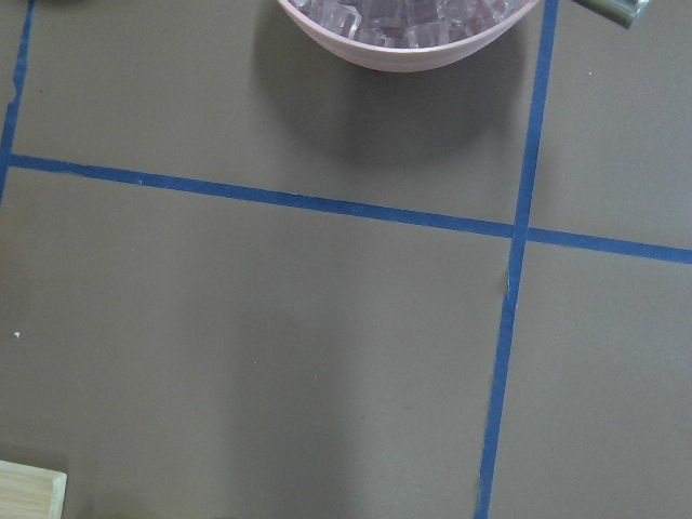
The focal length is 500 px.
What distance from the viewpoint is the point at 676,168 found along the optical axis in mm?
363

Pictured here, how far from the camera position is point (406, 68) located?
305 millimetres

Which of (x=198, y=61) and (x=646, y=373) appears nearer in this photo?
(x=646, y=373)

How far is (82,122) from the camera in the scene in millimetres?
387

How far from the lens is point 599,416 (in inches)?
14.06

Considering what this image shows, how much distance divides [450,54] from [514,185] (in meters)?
0.120

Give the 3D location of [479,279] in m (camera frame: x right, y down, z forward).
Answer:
(0.097, 0.016, 0.366)

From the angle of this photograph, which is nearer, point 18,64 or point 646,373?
point 646,373

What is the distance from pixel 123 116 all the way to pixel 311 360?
9.31 inches

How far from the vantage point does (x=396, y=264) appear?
1.212ft

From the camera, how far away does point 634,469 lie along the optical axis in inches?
13.94

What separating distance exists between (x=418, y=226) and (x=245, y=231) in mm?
129

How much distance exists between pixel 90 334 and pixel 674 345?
0.429 meters

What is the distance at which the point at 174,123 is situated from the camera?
38.3 cm

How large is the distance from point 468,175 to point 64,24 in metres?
0.336

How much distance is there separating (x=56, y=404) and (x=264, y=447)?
0.161m

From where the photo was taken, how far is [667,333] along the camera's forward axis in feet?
1.174

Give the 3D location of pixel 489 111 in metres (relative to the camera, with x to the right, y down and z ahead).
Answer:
(0.105, -0.108, 0.371)

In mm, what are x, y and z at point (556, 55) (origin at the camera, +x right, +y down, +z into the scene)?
(155, -150, 371)

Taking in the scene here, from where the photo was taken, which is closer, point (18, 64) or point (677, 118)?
point (677, 118)

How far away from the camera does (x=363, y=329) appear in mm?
368
